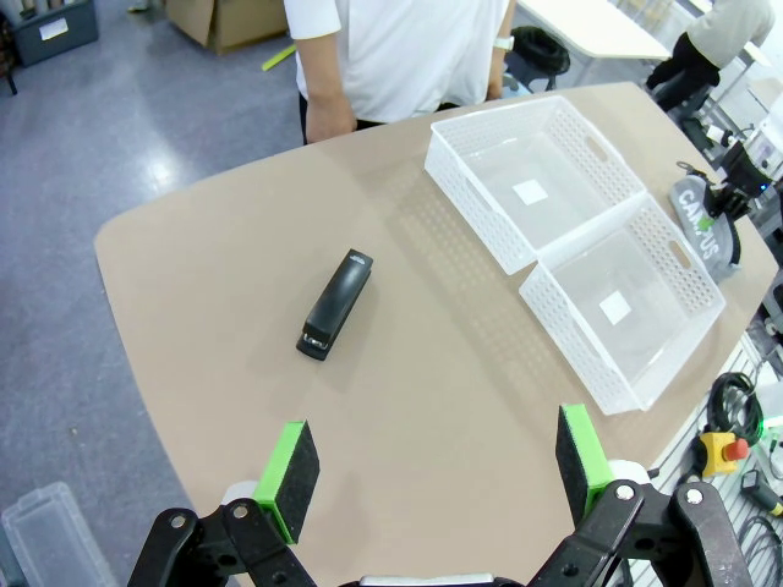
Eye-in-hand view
Q1. How broad is the stapler?
A1. ~1.3 inches

Q2. I'd like to know which is nearer the camera: the stapler or the pouch.
A2. the stapler

Q3. Estimate the actual length of the stapler.
A3. ~4.7 inches

